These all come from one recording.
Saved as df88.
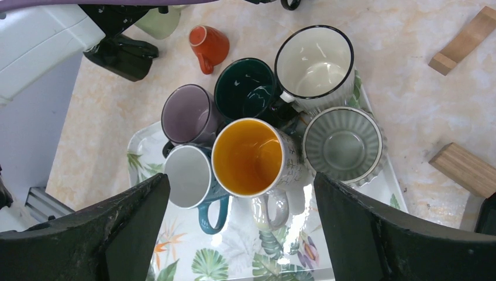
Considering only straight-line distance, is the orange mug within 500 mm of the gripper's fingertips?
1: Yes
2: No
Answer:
1
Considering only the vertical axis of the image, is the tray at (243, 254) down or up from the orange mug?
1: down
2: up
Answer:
1
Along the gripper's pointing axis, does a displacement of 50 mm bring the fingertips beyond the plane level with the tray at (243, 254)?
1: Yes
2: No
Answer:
1
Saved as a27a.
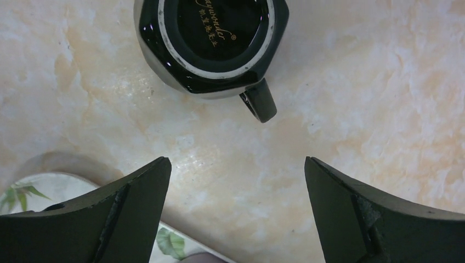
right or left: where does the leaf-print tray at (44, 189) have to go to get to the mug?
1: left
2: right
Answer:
2
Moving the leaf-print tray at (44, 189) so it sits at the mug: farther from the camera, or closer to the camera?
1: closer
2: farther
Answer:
1
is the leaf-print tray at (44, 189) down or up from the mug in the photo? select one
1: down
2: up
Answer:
1
